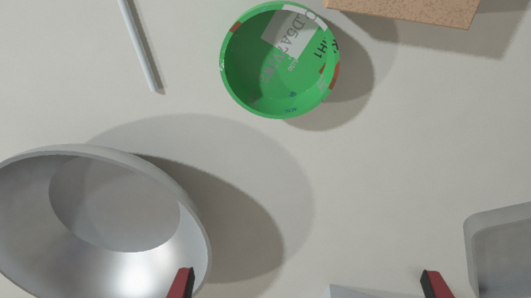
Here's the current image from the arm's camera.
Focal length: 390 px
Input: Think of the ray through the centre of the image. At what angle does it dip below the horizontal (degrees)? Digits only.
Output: 57
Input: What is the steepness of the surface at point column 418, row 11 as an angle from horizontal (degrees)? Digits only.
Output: 0
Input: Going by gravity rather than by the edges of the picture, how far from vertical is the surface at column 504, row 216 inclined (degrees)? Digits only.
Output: 0
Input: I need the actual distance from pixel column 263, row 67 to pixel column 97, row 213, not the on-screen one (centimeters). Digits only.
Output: 15
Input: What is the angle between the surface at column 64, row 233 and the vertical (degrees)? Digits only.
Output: 48
